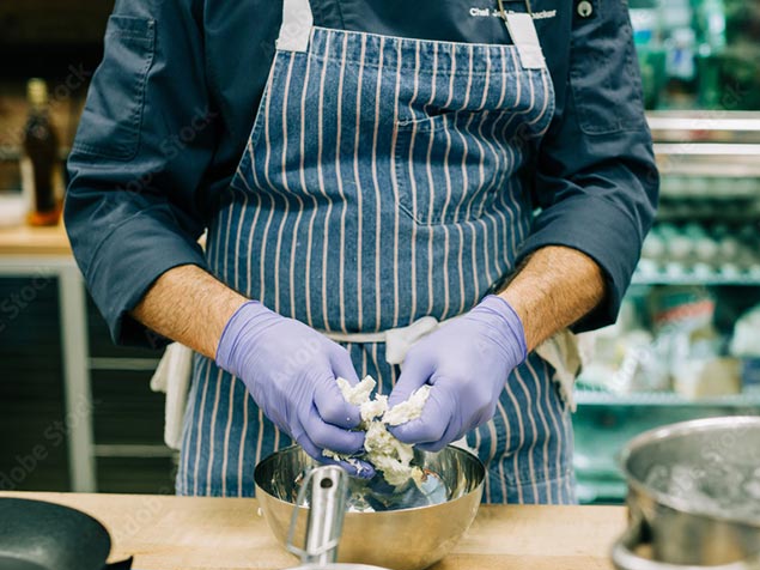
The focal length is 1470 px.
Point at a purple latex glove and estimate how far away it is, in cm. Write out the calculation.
Pixel: (293, 379)
Opposite edges: (235, 313), (358, 450)
Size in pixels = √((358 − 235)² + (450 − 313)²) = 184 px
Actual size ≈ 18.2 cm
Distance from the camera = focal length × actual size / size in pixels = 1470 × 18.2 / 184 = 145.4 cm
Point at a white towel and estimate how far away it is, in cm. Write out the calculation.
Pixel: (174, 390)
Opposite edges: (172, 448), (175, 343)
Size in pixels = √((175 − 172)² + (448 − 343)²) = 105 px
Actual size ≈ 12.4 cm
Distance from the camera = focal length × actual size / size in pixels = 1470 × 12.4 / 105 = 173.6 cm
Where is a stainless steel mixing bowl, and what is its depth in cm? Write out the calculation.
Pixel: (381, 527)
Opposite edges: (259, 503), (474, 515)
Size in pixels = √((474 − 259)² + (515 − 503)²) = 215 px
Actual size ≈ 19.8 cm
Distance from the camera = focal length × actual size / size in pixels = 1470 × 19.8 / 215 = 135.4 cm
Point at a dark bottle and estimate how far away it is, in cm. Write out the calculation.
Pixel: (41, 159)
Opposite edges: (36, 79), (43, 225)
Size in pixels = √((43 − 36)² + (225 − 79)²) = 146 px
Actual size ≈ 28.7 cm
Distance from the camera = focal length × actual size / size in pixels = 1470 × 28.7 / 146 = 289.0 cm
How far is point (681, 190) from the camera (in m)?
2.815
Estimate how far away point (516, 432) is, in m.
1.669
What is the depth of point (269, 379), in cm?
144.6
